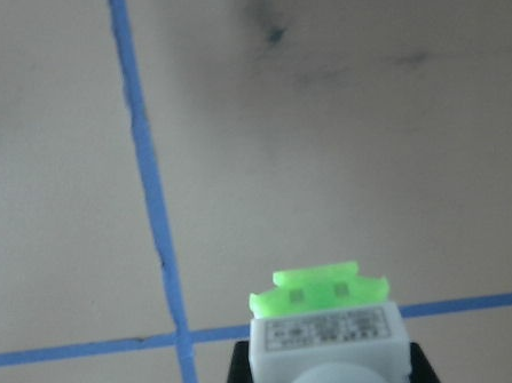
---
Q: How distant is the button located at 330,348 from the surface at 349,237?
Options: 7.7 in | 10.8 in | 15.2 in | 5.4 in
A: 7.7 in
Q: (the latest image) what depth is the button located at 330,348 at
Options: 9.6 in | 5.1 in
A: 5.1 in
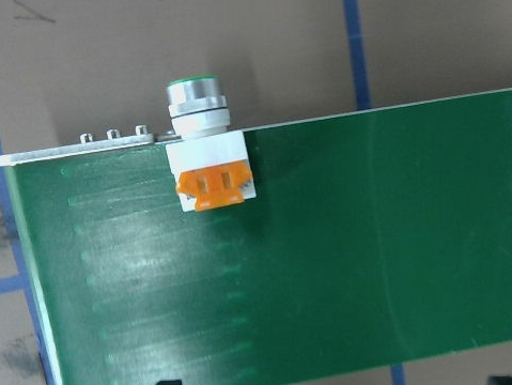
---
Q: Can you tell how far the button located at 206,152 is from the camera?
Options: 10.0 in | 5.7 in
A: 10.0 in
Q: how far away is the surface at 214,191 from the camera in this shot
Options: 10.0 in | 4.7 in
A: 10.0 in
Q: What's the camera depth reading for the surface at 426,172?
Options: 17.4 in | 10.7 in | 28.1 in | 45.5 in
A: 10.7 in
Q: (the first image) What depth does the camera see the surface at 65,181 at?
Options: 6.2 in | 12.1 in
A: 12.1 in
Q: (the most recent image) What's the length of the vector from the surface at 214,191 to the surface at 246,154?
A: 1.0 in
